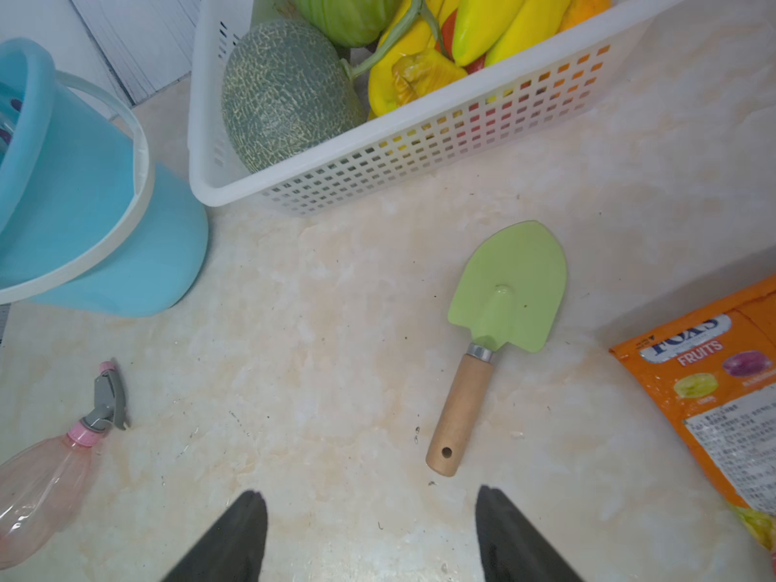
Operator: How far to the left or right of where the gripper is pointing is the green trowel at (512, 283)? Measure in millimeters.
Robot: right: 102
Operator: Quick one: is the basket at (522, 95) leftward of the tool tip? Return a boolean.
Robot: False
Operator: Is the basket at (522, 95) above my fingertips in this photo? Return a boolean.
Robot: True
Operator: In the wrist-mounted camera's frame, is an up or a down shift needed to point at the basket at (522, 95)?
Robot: up
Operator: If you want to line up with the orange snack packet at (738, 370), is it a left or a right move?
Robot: right
